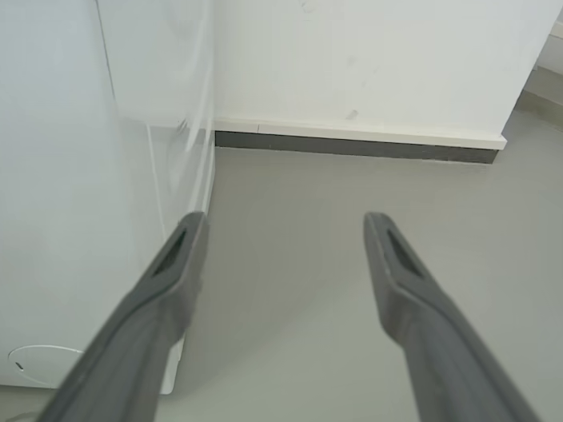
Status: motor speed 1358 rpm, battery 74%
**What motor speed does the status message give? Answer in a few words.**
1358 rpm

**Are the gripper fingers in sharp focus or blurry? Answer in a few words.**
Somewhat blurry

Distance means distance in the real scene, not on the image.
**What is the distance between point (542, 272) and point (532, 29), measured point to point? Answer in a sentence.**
Measured in 3D, the distance from point (542, 272) to point (532, 29) is 19.0 inches.

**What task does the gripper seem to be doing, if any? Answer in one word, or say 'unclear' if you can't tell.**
Unclear

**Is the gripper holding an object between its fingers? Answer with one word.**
No

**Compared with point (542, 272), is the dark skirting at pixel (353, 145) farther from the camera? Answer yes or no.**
yes

